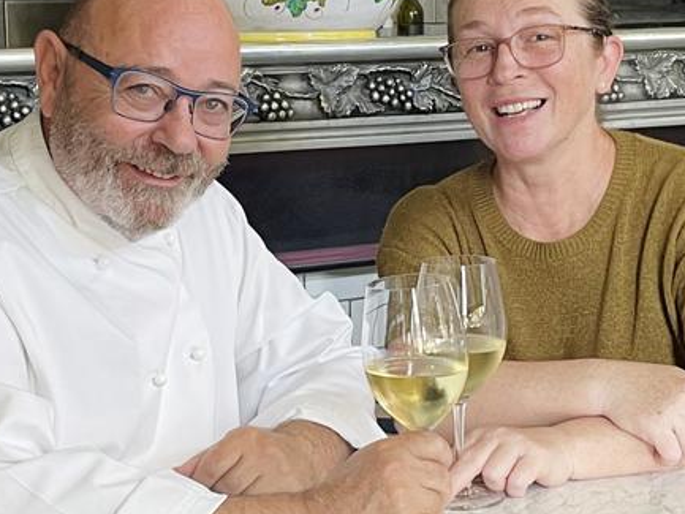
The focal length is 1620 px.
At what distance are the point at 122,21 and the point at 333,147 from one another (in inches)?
29.5

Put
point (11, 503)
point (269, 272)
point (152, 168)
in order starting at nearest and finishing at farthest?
point (11, 503) → point (152, 168) → point (269, 272)

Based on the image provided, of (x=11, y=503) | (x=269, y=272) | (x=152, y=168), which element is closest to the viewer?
(x=11, y=503)

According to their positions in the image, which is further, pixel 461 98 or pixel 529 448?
pixel 461 98

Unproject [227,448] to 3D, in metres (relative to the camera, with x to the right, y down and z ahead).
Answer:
(-0.11, 0.18, 1.54)

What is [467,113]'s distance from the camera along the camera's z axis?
2.05m

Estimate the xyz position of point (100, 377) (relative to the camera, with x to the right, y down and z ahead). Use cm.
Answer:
(-24, 12, 161)

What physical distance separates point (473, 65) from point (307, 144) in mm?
318

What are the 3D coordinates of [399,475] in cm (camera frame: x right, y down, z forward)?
(5, 18, 135)

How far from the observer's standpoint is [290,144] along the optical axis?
7.31 ft

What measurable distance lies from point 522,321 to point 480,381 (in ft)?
1.97

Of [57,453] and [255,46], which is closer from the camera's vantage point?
[57,453]

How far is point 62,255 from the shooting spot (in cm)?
161

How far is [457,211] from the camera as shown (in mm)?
2083

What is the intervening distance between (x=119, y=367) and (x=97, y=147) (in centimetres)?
22

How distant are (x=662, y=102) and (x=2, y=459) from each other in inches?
58.3

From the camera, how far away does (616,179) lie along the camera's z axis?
79.9 inches

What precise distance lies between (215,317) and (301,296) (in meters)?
0.14

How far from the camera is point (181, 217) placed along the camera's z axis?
68.2 inches

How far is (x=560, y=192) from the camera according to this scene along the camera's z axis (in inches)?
80.0

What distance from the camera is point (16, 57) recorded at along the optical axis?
198 cm

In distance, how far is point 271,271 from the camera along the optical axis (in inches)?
75.9

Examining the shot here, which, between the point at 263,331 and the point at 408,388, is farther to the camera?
the point at 263,331
